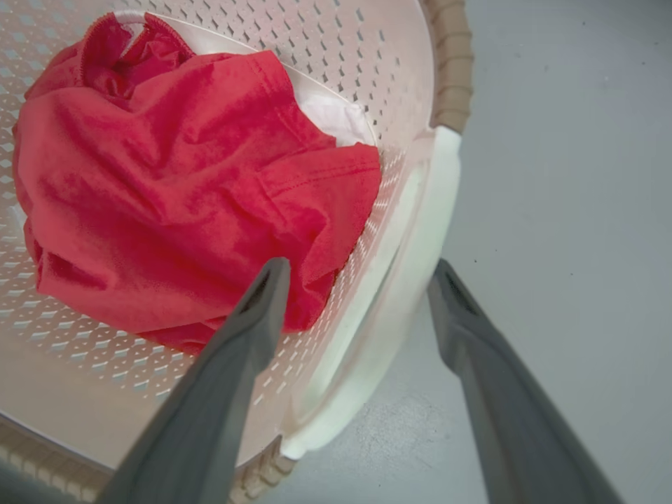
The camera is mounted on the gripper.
Prompt: Checking: how far is the red garment at 184,196 from pixel 312,148 in mm? Format: JSON
Response: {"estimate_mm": 80}

Prompt: Nearer to camera: pixel 84,40, or pixel 62,277? Format: JSON
Response: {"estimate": "pixel 62,277"}

